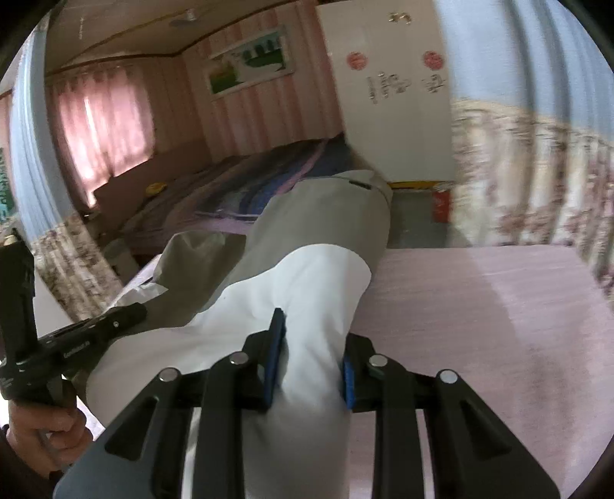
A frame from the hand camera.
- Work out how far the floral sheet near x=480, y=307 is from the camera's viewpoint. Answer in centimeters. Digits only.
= 24
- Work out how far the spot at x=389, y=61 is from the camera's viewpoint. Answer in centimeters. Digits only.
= 161
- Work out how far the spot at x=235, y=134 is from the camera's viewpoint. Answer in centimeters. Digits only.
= 305
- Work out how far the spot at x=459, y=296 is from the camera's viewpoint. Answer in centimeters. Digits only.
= 26
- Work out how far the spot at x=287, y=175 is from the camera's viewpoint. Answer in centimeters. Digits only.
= 161
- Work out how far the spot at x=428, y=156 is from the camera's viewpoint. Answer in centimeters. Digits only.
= 208
